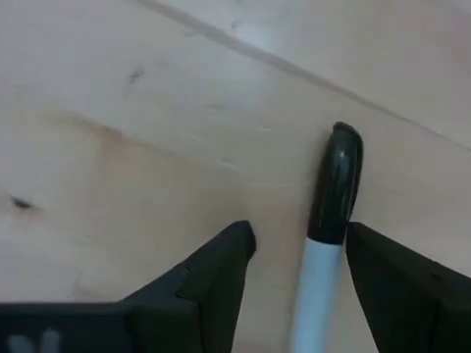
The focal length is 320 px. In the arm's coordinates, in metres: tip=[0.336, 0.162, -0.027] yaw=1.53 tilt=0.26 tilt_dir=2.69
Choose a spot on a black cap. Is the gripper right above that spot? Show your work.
Black cap: at (327, 221)
Spot straight below the gripper: (294, 232)
Error right in the image ≈ 0.006 m
Error up in the image ≈ 0.007 m
Image right, in the arm's axes = (cos(yaw), sin(yaw)) = (cos(1.53), sin(1.53)) = (0.041, 0.999)
Image up, in the arm's axes = (-sin(yaw), cos(yaw)) = (-0.999, 0.041)
Move = error right × image right + error up × image up = 0.006 × (0.041, 0.999) + 0.007 × (-0.999, 0.041) = (-0.007, 0.006) m
Target = tip + move = (0.336, 0.162) + (-0.007, 0.006) = (0.329, 0.168) m
Distance to move = √((-0.007)² + 0.006²) = 0.009 m
Lined up (within 0.02 m)? 0.009 < 0.02, so yes
